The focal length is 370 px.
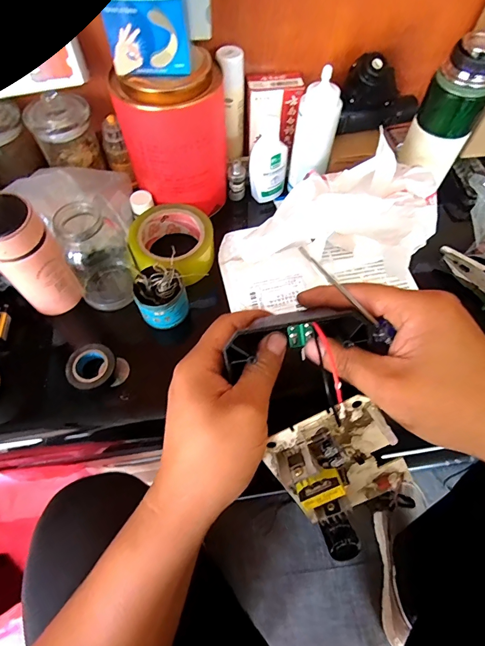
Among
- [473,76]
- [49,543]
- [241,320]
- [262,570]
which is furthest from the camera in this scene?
[262,570]

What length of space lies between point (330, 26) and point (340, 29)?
0.049 ft

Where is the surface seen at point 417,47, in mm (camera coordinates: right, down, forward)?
(234, -368, 491)

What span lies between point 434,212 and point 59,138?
1.555 ft

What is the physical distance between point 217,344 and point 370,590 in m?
0.658

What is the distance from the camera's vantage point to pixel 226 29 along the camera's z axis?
444mm

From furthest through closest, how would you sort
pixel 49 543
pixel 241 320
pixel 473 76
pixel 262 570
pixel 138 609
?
pixel 262 570, pixel 473 76, pixel 49 543, pixel 241 320, pixel 138 609

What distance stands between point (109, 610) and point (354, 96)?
56.9 cm

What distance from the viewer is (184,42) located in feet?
1.176

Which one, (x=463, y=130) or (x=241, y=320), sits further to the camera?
(x=463, y=130)

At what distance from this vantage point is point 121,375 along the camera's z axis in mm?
434

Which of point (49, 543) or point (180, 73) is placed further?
point (180, 73)

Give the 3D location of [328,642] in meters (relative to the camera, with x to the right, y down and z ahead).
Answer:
(0.143, 0.533, 0.613)

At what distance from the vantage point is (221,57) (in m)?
0.441

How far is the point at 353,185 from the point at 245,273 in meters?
0.160

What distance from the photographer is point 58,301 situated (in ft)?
1.419

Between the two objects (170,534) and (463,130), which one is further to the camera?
(463,130)

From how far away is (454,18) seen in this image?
468 millimetres

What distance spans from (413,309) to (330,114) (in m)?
0.354

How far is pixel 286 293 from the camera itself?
45.1 centimetres

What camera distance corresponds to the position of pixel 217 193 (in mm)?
526

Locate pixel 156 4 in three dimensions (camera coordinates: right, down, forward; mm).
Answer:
(-77, -286, 330)

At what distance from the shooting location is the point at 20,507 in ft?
1.644
